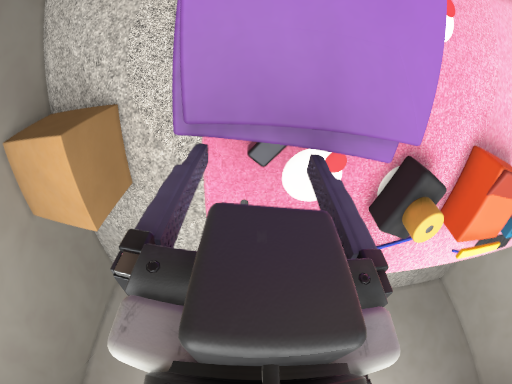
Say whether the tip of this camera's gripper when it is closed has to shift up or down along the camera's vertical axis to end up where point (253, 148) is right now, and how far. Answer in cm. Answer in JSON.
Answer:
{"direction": "up", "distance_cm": 2.4}

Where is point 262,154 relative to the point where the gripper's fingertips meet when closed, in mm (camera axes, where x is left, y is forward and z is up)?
(-5, 81, 17)

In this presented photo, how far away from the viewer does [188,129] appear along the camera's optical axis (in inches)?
5.54

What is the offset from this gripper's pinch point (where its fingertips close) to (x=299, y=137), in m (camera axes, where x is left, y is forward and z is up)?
(-0.028, -0.022, 0.011)

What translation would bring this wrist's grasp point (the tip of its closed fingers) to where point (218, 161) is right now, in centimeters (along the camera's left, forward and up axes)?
(5.4, 12.0, 1.5)

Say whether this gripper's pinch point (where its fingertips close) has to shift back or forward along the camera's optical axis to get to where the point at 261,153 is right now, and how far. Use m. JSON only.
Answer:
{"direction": "forward", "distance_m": 0.080}

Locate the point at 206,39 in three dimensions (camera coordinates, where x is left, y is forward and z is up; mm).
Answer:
(28, 95, 86)

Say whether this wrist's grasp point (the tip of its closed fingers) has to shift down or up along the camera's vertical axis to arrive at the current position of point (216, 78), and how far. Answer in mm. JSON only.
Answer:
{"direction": "up", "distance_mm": 38}

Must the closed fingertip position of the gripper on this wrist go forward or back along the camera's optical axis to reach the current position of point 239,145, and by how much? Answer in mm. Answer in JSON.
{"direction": "forward", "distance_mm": 106}

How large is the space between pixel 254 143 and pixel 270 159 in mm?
27

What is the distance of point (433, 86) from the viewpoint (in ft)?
0.328

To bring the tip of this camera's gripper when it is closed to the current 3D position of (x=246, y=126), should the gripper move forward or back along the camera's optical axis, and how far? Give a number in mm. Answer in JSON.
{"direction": "back", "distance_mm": 26}

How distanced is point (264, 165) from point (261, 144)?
2.8cm

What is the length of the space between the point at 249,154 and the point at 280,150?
37mm

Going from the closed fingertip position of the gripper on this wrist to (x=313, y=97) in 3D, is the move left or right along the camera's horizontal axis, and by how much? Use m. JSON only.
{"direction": "right", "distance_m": 0.032}

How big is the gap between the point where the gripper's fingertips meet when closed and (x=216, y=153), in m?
0.128

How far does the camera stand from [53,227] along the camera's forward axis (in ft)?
3.286

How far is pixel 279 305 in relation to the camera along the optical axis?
30 millimetres

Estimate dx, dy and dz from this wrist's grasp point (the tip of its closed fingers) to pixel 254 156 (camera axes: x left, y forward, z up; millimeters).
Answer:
(4, 82, 15)

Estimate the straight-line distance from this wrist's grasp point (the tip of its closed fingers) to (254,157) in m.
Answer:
0.084
